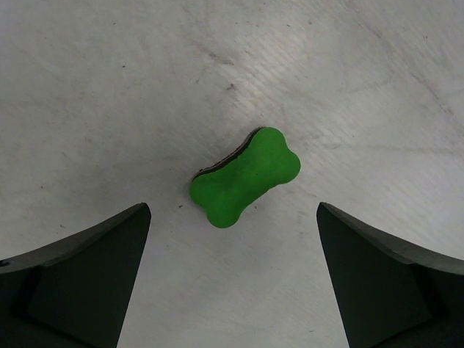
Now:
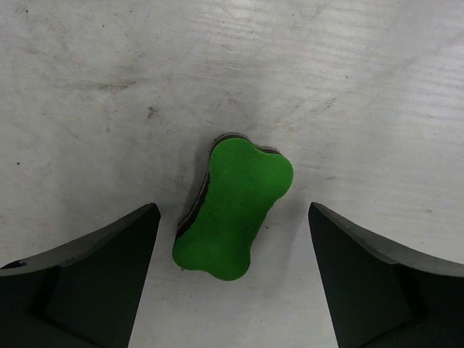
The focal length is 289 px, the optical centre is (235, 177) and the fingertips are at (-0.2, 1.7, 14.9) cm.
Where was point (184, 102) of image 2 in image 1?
[255, 93]
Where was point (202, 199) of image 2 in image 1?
[231, 158]
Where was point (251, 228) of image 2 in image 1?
[253, 195]
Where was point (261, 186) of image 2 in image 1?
[275, 169]
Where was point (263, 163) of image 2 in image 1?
[285, 154]
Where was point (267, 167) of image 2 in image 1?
[286, 158]
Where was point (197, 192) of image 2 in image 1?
[227, 154]
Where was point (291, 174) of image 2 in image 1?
[297, 171]
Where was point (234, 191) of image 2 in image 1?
[258, 162]
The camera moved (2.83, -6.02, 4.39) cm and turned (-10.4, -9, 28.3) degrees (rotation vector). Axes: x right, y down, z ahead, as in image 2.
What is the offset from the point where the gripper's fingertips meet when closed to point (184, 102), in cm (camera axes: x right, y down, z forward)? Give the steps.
Match in image 1: (255, 93)
Lens distortion: small
With the camera's turn undone = (255, 93) rotated by (10.4, 9, -28.3) degrees = (243, 22)
Shift in y = 22 - 102 = -80 px
Pixels from centre = 22 - 177 = -155 px
Depth = (focal length * move down - pixels from centre * move ahead) / shift = (289 * (-6.02) - (-155) * 4.39) / (-80) = (-1739.78 - (-680.45)) / (-80) = -1059.33 / (-80) = 13.2 cm
Right of the camera = (x - centre x) * depth / focal length = (184 - 235) * 13.2 / 289 = -2.3 cm
Down from the camera = (y - centre y) * depth / focal length = (102 - 177) * 13.2 / 289 = -3.4 cm
Offset = (right, down, depth) - fingertips = (-2.3, -3.4, 13.2) - (-0.2, 1.7, 14.9) = (-2.1, -5.1, -1.7) cm
Is that point where the fingertips would close? no
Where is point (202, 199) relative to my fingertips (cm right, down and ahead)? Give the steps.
Match in image 1: (231, 158)
Lens distortion: small
With the camera's turn undone = (231, 158) rotated by (10.4, 9, -28.3) degrees = (253, 99)
Shift in y = 99 - 199 = -100 px
Pixels from centre = 99 - 177 = -78 px
Depth = (focal length * move down - pixels from centre * move ahead) / shift = (289 * (-6.02) - (-78) * 4.39) / (-100) = (-1739.78 - (-342.42)) / (-100) = -1397.36 / (-100) = 14.0 cm
Right of the camera = (x - centre x) * depth / focal length = (202 - 235) * 14.0 / 289 = -1.6 cm
Down from the camera = (y - centre y) * depth / focal length = (199 - 177) * 14.0 / 289 = 1.1 cm
Offset = (right, down, depth) - fingertips = (-1.6, 1.1, 14.0) - (-0.2, 1.7, 14.9) = (-1.4, -0.6, -0.9) cm
Is that point where the fingertips would close? maybe
